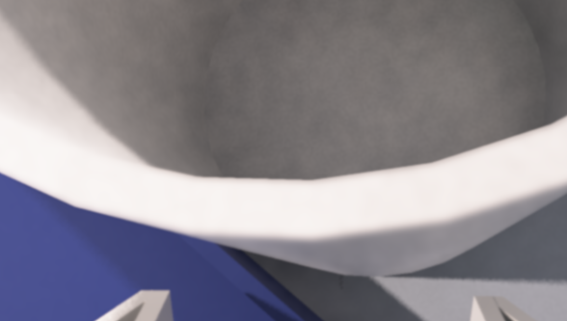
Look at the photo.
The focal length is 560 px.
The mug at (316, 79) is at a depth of one hundred twenty-two millimetres.
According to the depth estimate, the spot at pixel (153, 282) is one hundred twenty millimetres from the camera.
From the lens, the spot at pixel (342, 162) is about one hundred sixteen millimetres away.
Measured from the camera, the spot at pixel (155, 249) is one hundred twenty-one millimetres away.
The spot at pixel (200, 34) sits one hundred twenty millimetres from the camera.
